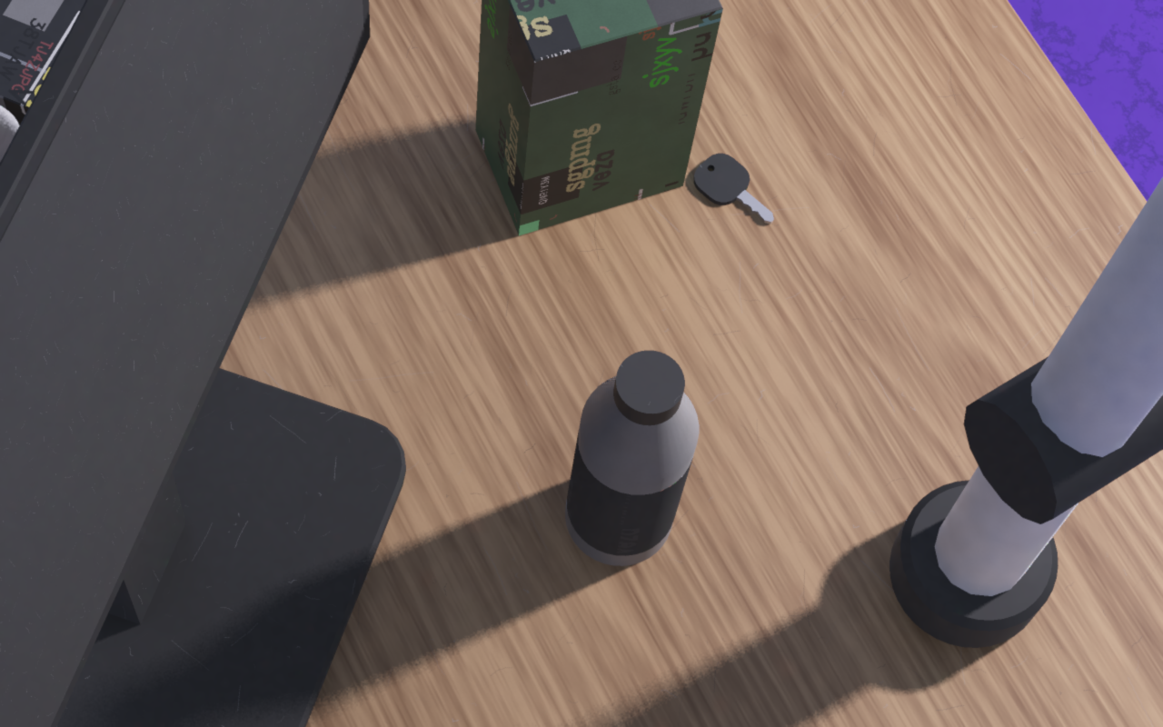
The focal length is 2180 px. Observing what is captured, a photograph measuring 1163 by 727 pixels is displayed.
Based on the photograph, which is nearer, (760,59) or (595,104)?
(595,104)

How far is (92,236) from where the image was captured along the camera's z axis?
2.427ft

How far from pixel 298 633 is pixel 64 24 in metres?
0.349

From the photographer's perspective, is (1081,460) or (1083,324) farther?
(1081,460)

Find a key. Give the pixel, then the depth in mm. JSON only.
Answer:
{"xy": [728, 184], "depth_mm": 1164}

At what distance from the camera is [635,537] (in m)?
1.038

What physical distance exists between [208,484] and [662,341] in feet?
0.798

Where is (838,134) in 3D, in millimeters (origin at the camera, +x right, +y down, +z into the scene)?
(140, -125, 1187)

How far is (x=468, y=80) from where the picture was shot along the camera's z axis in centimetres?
118.5

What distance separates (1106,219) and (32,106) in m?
0.681

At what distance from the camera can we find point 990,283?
3.788 ft

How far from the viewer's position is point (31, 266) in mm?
690

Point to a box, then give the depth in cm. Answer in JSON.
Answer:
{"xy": [590, 100], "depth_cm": 104.4}

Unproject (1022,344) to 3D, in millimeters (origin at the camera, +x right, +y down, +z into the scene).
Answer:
(231, -10, 1141)

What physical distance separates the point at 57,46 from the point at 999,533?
541mm

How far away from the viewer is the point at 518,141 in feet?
3.534

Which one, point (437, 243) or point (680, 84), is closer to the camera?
point (680, 84)

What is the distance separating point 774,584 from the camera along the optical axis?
42.35 inches

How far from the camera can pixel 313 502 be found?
3.499ft
